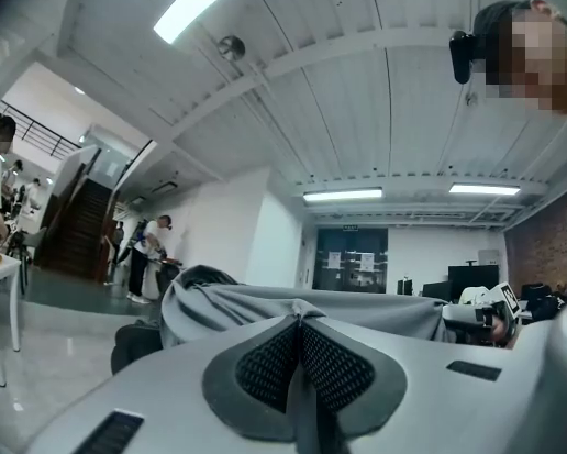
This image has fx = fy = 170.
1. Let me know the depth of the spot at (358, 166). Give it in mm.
~2329 mm.
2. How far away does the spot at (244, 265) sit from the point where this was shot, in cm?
~219.6 cm.
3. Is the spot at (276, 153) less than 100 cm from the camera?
No.
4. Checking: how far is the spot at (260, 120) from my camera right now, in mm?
~1867 mm.
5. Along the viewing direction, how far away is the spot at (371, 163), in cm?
~219.0 cm.
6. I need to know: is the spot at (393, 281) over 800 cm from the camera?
No.
